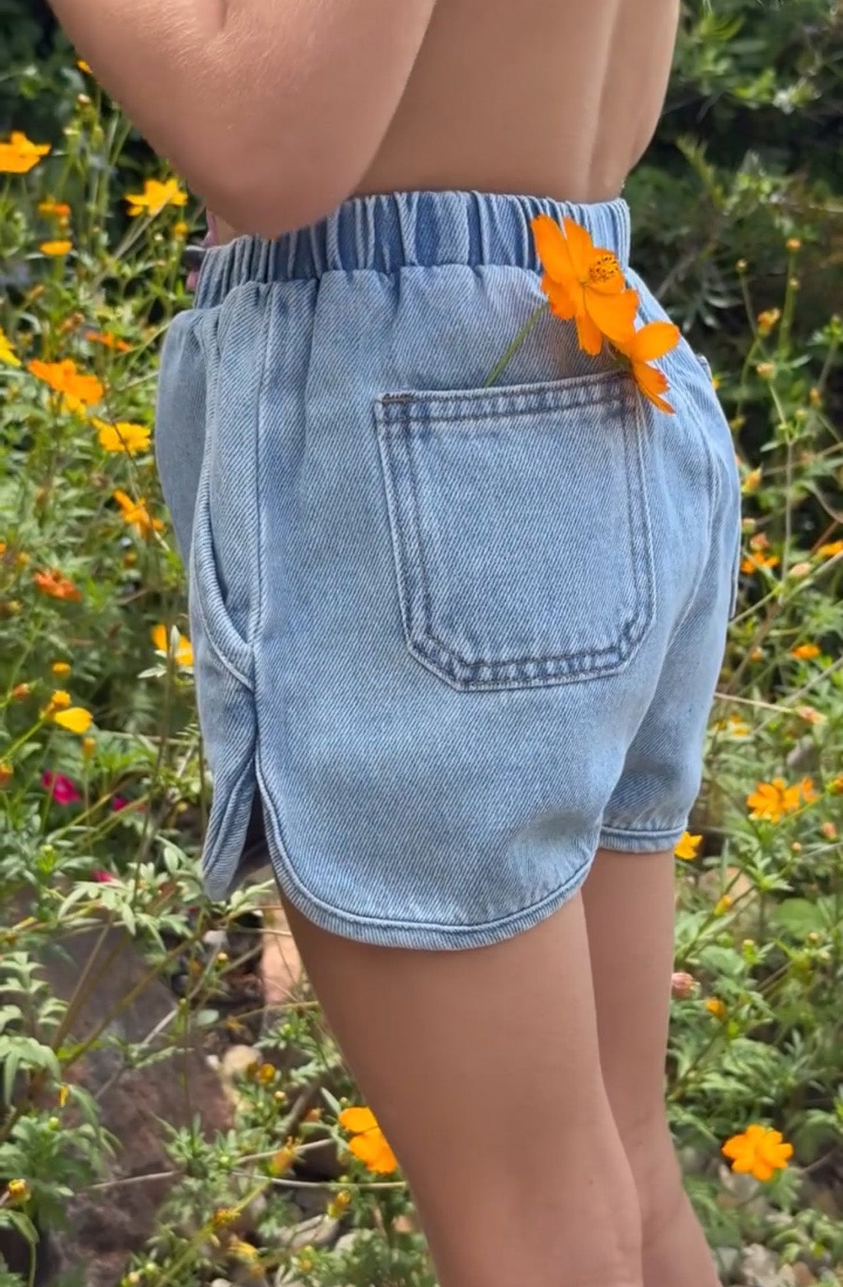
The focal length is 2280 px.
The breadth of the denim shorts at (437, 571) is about 285 millimetres.
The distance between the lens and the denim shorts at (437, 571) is 847 millimetres.
